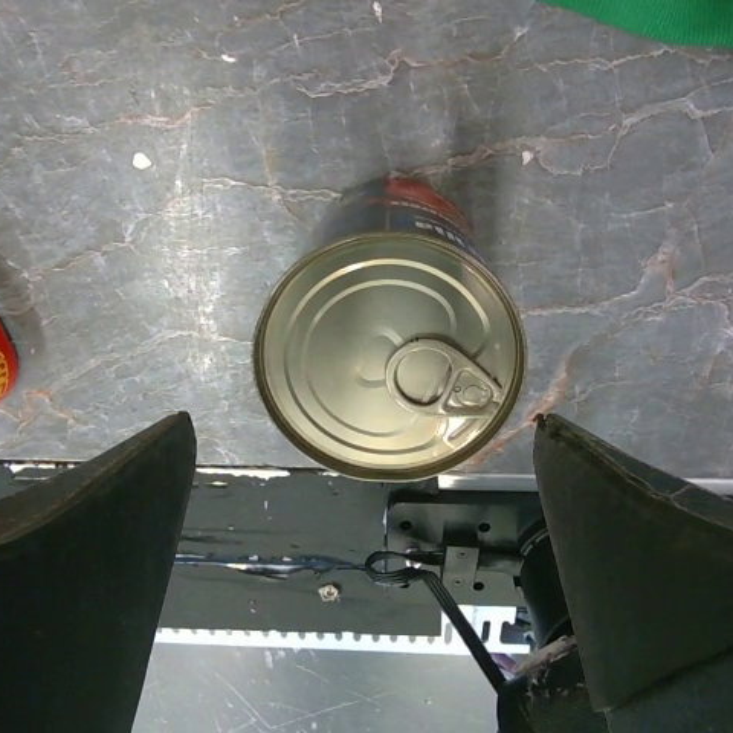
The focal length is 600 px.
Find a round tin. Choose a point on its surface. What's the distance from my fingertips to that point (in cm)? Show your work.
Where the fingertips would meet: pixel (362, 435), depth ≈ 14.9 cm
Round tin: pixel (391, 342), depth ≈ 16.3 cm
Ahead = object depth - fingertip depth = 16.3 - 14.9 = 1.4 cm
Right of the fingertips ≈ 0.8 cm
Down from the fingertips ≈ -2.4 cm
Straight-line distance = sqrt(ahead^2 + right^2 + down^2) = sqrt(1.4^2 + 0.8^2 + (-2.4)^2) = 2.9 cm
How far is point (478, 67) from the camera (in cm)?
22.6
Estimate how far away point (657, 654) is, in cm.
8.7
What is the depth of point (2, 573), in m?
0.072
